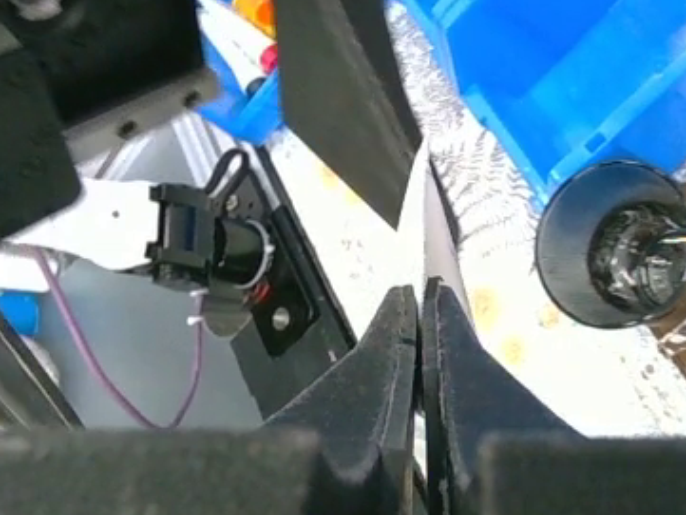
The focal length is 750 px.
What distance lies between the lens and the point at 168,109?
20.7 cm

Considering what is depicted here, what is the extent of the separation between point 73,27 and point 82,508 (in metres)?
0.170

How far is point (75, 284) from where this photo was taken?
99.7 centimetres

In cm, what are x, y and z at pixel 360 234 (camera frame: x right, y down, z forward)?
(1.6, -2.0, 65.4)

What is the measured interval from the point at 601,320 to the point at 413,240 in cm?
24.0

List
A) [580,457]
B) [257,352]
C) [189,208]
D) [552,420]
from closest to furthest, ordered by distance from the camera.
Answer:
[580,457] → [552,420] → [189,208] → [257,352]

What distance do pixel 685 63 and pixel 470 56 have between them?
0.563ft

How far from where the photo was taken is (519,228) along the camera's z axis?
21.28 inches

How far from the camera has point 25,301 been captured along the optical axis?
103.2 centimetres

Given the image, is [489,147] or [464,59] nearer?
[464,59]

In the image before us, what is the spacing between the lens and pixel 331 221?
2.238 ft

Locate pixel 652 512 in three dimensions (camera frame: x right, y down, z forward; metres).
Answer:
(0.013, 0.011, 0.031)

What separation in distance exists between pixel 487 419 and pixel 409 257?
6.1cm

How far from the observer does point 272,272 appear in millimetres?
712

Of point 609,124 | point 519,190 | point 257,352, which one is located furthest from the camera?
point 257,352

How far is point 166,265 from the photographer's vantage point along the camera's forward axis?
24.65 inches

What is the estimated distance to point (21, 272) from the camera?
1005 mm

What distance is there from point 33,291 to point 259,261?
475 mm

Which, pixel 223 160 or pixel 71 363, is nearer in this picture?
pixel 223 160

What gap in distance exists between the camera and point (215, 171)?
789 millimetres

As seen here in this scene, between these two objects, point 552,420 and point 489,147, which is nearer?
point 552,420

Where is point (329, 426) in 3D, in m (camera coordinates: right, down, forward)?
(-0.001, 0.018, 0.082)

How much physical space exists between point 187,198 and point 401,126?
0.486 metres
